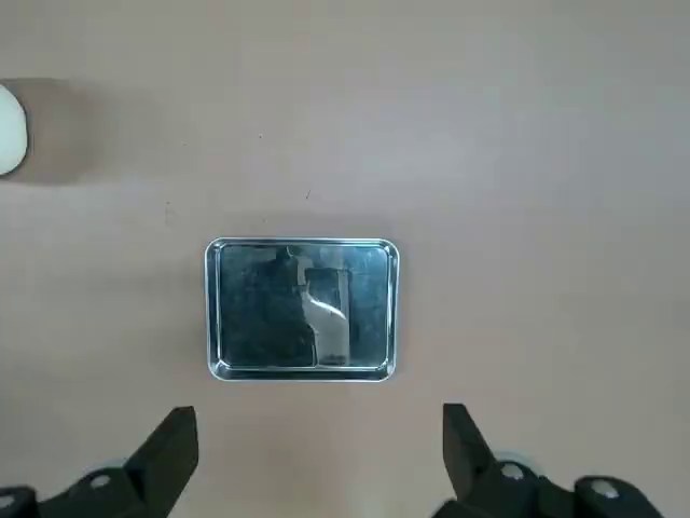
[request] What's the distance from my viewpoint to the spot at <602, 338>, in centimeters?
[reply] 60.7 centimeters
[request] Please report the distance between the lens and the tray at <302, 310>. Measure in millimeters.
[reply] 589 millimeters
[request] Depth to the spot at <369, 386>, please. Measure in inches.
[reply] 24.1 inches
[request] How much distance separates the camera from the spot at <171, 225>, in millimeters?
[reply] 574 millimeters
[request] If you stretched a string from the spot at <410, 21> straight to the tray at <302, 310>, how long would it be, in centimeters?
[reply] 41.3 centimeters
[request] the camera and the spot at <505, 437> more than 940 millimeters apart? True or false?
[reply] false
